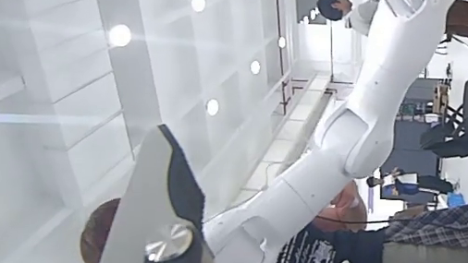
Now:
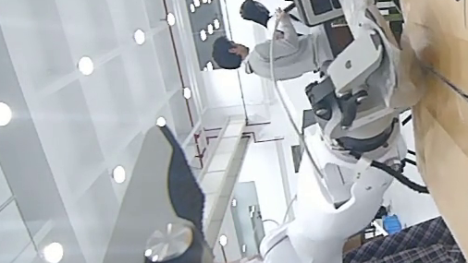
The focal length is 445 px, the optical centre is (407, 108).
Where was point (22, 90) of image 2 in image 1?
[142, 16]
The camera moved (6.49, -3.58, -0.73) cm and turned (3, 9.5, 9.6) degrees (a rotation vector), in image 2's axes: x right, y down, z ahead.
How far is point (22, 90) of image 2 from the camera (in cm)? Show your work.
In image 1: (142, 16)
Lens distortion: too large to triangulate
Depth ~ 413.5 cm
